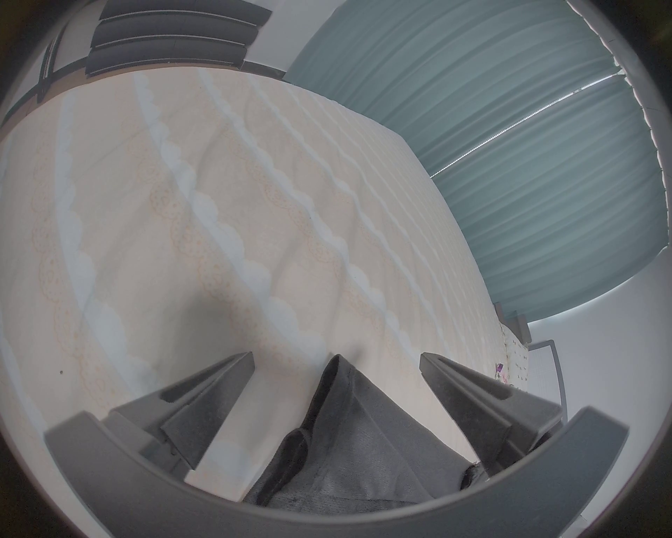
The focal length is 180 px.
How far off is the spot at pixel 488,194 from whoever took this picture?
Answer: approximately 104.5 cm
quick check: the spot at pixel 328,186 or the spot at pixel 488,290 closer to cam?
Answer: the spot at pixel 328,186
I'd like the distance from the camera to the spot at pixel 428,157.
Answer: approximately 115.3 cm
